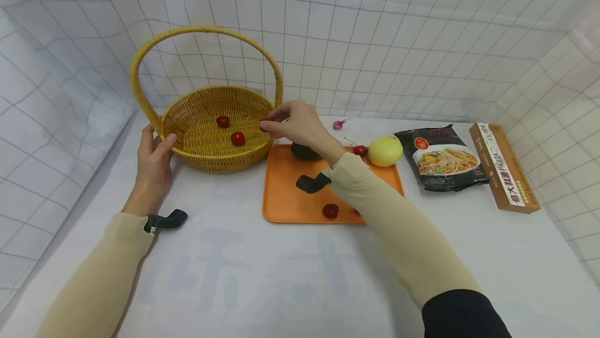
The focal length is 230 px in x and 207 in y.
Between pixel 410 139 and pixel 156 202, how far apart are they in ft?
1.888

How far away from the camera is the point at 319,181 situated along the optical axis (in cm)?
38.8

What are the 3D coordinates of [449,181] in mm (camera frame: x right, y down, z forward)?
(335, 31, 506)

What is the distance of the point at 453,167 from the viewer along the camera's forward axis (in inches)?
20.12

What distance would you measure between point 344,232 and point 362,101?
385 mm

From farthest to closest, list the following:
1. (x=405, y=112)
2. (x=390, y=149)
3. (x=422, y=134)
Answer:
(x=405, y=112), (x=422, y=134), (x=390, y=149)

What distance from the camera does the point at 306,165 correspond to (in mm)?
526

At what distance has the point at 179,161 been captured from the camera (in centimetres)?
53.4

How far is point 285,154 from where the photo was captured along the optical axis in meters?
0.545

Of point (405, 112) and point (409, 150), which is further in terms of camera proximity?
point (405, 112)

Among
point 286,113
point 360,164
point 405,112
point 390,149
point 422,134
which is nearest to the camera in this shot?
point 360,164

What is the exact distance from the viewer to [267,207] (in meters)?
0.471

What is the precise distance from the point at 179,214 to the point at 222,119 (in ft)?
0.902

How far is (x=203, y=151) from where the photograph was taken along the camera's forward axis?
0.544 meters

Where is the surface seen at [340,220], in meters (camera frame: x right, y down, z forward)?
(0.081, 0.114, 0.457)

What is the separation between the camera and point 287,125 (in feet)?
1.226

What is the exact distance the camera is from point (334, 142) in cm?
35.9

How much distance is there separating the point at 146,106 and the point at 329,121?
0.428 metres

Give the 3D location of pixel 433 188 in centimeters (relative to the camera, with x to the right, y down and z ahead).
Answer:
(29.6, 4.8, 50.3)

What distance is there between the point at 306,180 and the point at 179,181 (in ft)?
0.961

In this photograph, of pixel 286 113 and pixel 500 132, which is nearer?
pixel 286 113

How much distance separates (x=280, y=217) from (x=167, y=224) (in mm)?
204

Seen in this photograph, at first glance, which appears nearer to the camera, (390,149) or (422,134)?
(390,149)
